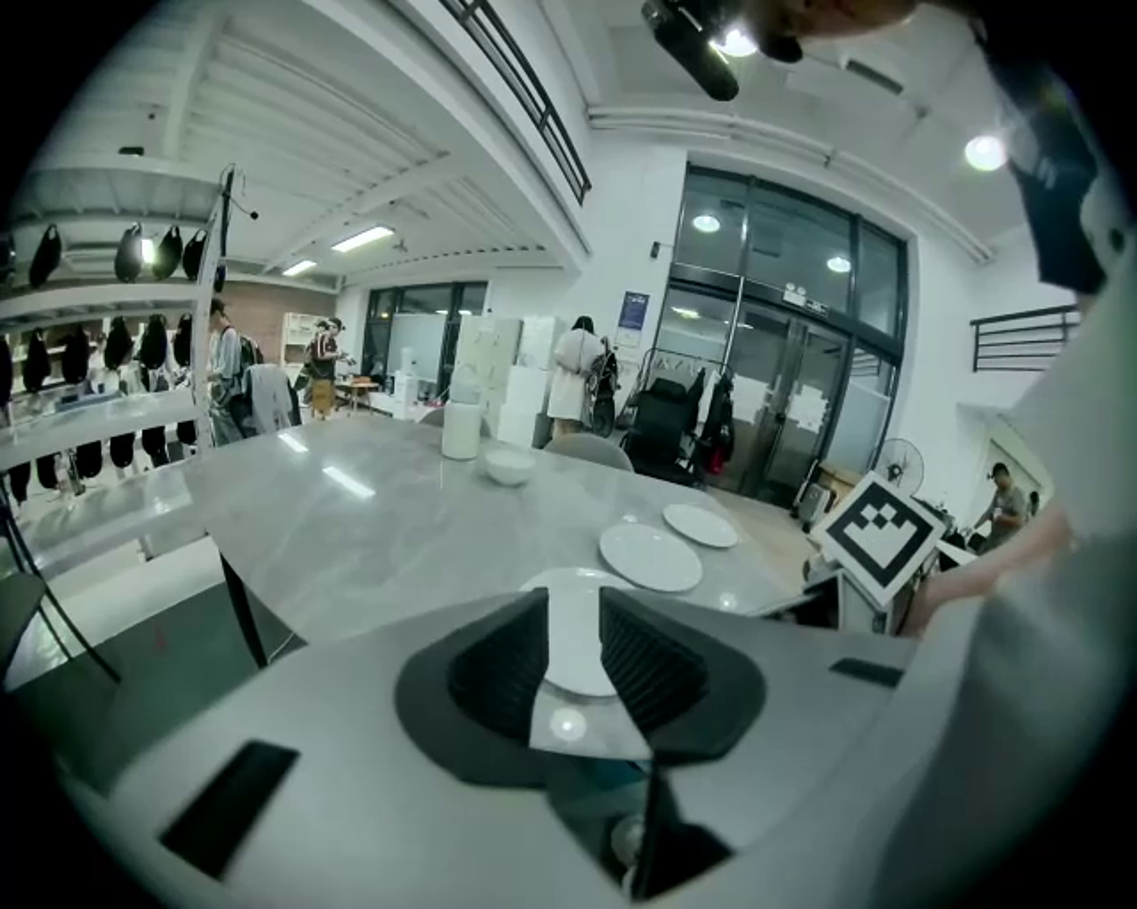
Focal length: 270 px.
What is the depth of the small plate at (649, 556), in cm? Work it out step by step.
Actual size ≈ 14.9 cm
Edge pixels: (602, 534), (698, 581)
Size in the image = √((698 - 602)² + (581 - 534)²) = 107 px
Depth = focal length · actual size / size in the image = 270 · 14.9 / 107 = 37.6 cm
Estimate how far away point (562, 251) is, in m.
2.473
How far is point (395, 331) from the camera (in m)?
3.994
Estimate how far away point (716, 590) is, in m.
0.313
